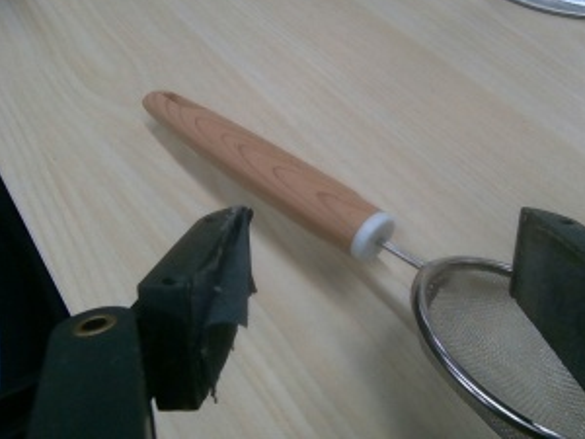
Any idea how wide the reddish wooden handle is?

17mm

